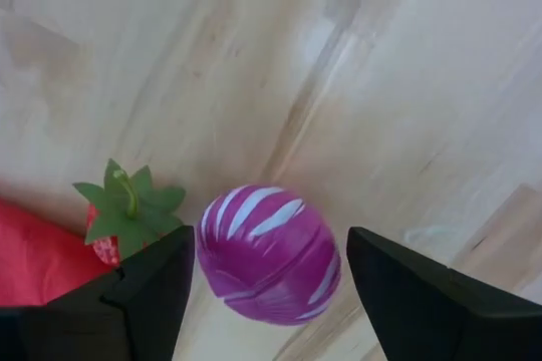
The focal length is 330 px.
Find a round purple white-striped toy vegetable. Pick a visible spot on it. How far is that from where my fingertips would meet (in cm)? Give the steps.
Where the fingertips would meet: at (272, 240), depth ≈ 11.0 cm
Round purple white-striped toy vegetable: at (265, 253), depth ≈ 10.6 cm
Ahead = object depth - fingertip depth = 10.6 - 11.0 = -0.4 cm
Right of the fingertips ≈ -0.3 cm
Down from the fingertips ≈ 0.4 cm
Total distance = sqrt(ahead^2 + right^2 + down^2) = sqrt((-0.4)^2 + (-0.3)^2 + 0.4^2) = 0.6 cm
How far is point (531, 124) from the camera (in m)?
0.14
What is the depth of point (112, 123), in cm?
13.5
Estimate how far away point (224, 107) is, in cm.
13.3
